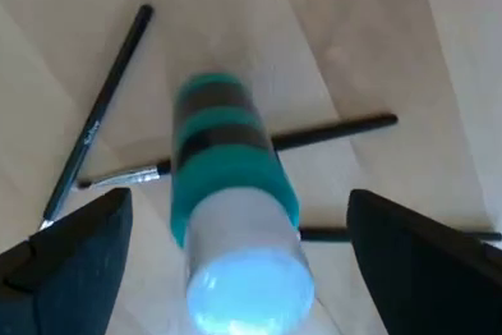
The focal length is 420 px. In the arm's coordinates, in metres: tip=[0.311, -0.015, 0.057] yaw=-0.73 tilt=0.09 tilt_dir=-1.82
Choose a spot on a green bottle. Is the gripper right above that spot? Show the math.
Green bottle: at (226, 197)
Going straight down, the gripper lands at: (244, 206)
Gap right in the picture ≈ -0.006 m
Gap up in the picture ≈ 0.010 m
Picture right, in the arm's axes = (cos(yaw), sin(yaw)) = (cos(-0.73), sin(-0.73)) = (0.745, -0.667)
Picture up, in the arm's axes = (-sin(yaw), cos(yaw)) = (0.667, 0.745)
Move = gap right × picture right + gap up × picture up = -0.006 × (0.745, -0.667) + 0.010 × (0.667, 0.745) = (0.002, 0.011) m
Target = tip + move = (0.311, -0.015) + (0.002, 0.011) = (0.313, -0.004) m
Length of the move = √(0.002² + 0.011²) = 0.011 m
Lined up (within 0.02 m)? 0.011 < 0.02, so yes
